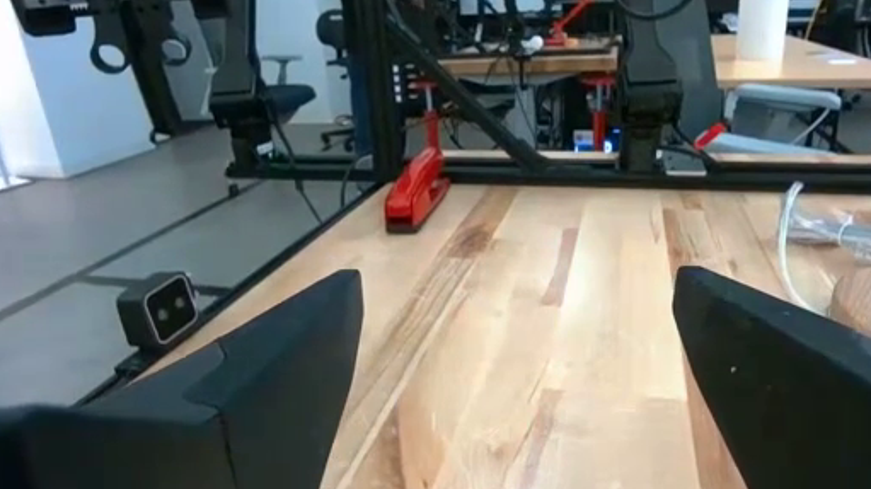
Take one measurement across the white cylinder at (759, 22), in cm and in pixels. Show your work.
Actual size ≈ 16.9 cm
Opposite edges: (738, 21), (787, 24)
Size in the image = √((787 − 738)² + (24 − 21)²) = 49 px
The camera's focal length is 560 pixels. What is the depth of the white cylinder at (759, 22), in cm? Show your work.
Depth = focal length × actual size / size in the image = 560 × 16.9 / 49 = 193.1 cm
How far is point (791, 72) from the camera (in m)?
1.732
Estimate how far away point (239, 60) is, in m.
0.841
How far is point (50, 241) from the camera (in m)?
2.625
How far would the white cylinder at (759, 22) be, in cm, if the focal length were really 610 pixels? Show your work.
Depth = focal length × actual size / size in the image = 610 × 16.9 / 49 = 210.4 cm
